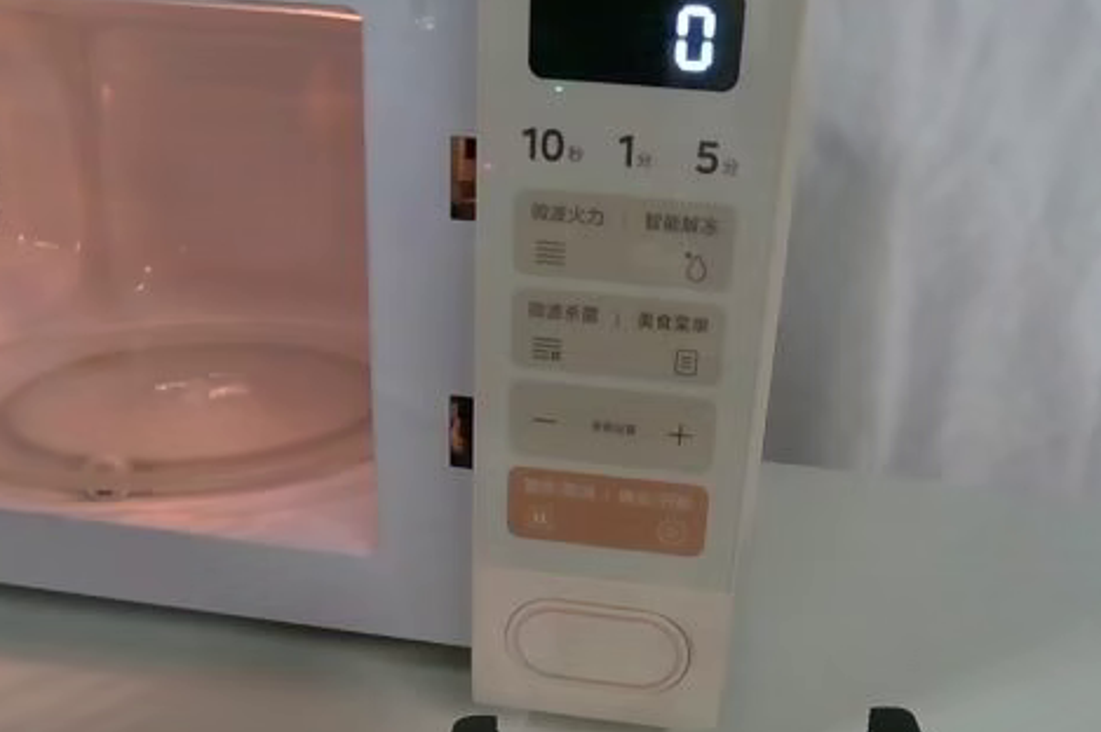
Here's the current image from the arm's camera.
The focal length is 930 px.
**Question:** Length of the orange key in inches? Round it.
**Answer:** 2

